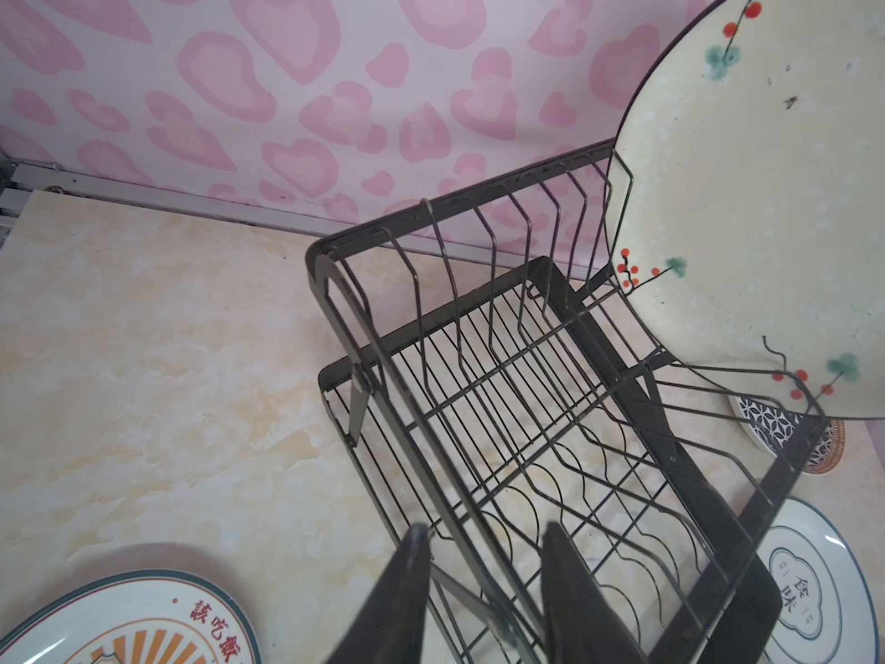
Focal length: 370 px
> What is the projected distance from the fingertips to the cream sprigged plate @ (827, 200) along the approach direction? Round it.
0.12 meters
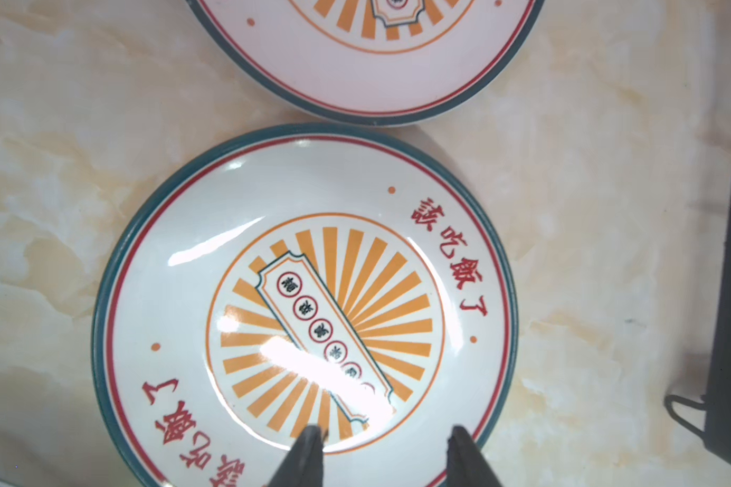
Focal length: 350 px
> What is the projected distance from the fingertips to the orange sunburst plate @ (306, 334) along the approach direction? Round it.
0.09 meters
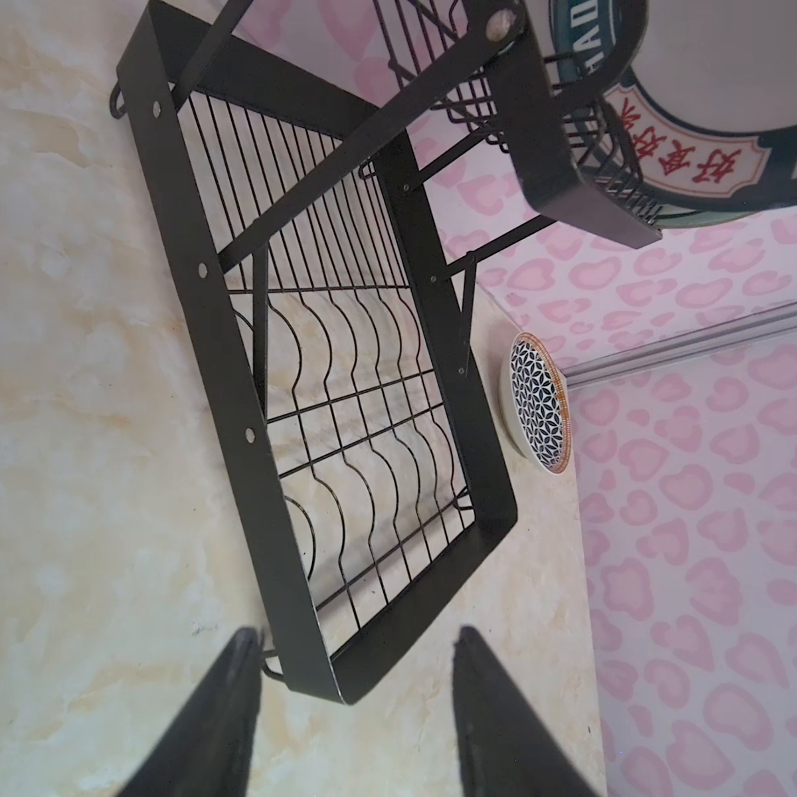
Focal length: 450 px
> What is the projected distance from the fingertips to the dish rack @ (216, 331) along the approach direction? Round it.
0.19 meters
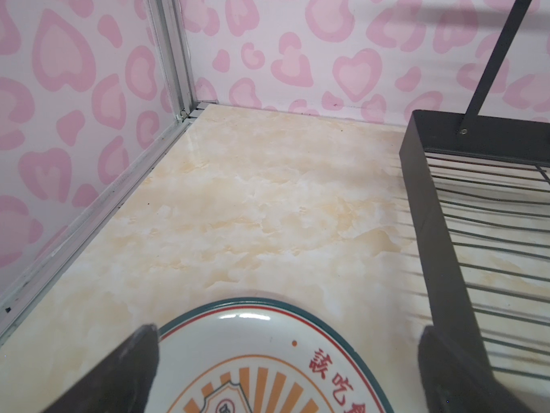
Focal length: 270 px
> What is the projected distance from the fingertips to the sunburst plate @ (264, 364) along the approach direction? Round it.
0.05 meters
